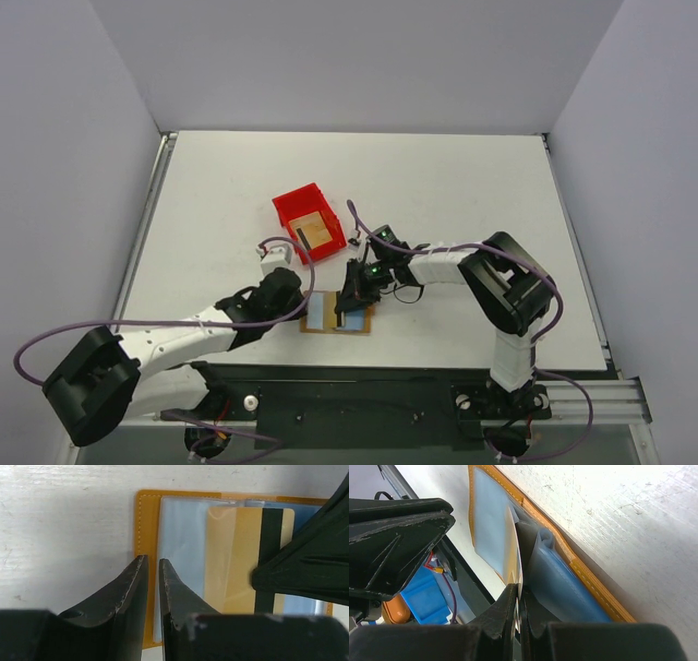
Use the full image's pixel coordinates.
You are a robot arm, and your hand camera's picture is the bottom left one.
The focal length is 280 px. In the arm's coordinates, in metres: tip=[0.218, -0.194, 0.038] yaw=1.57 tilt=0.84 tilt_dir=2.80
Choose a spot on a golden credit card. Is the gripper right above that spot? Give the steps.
Golden credit card: pixel (233, 551)
Going straight down, the gripper lands at: (140, 556)
Error right in the image ≈ 0.059 m
Error up in the image ≈ 0.002 m
Image right, in the arm's axes = (cos(yaw), sin(yaw)) = (cos(1.57), sin(1.57)) = (0.001, 1.000)
Image up, in the arm's axes = (-sin(yaw), cos(yaw)) = (-1.000, 0.001)
Move = error right × image right + error up × image up = 0.059 × (0.001, 1.000) + 0.002 × (-1.000, 0.001) = (-0.002, 0.059) m
New position = tip + move = (0.218, -0.194) + (-0.002, 0.059) = (0.216, -0.135) m
Length of the move = √((-0.002)² + 0.059²) = 0.059 m
Lined up (within 0.02 m)? 0.059 ≥ 0.02, so no
